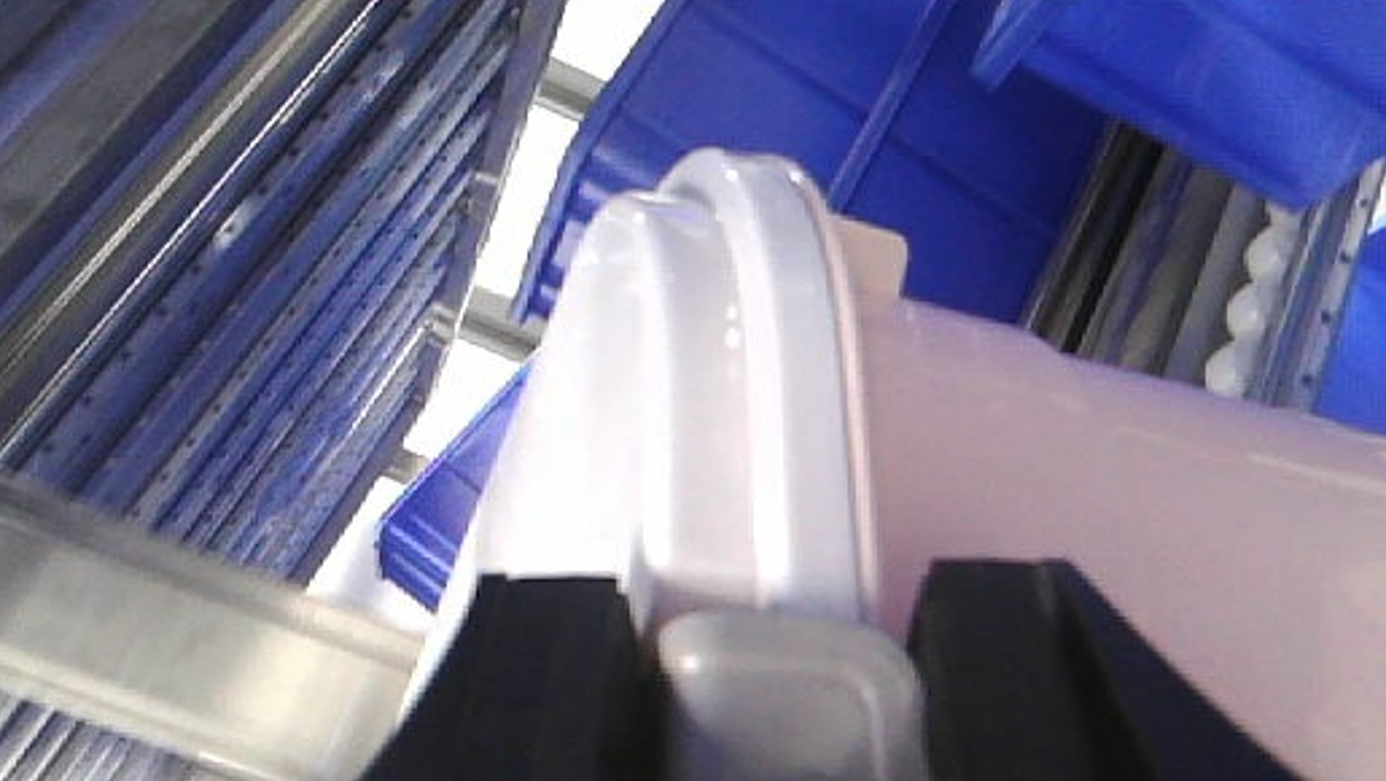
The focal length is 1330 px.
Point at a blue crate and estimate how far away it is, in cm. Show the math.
Pixel: (819, 33)
Opposite edges: (617, 72), (1031, 279)
Size in the image = √((1031 - 617)² + (279 - 72)²) = 463 px
True size ≈ 29.5 cm
Depth = focal length · true size / size in the image = 1330 · 29.5 / 463 = 84.7 cm
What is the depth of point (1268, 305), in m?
0.58
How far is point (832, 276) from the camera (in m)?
0.12
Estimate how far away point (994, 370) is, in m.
0.15
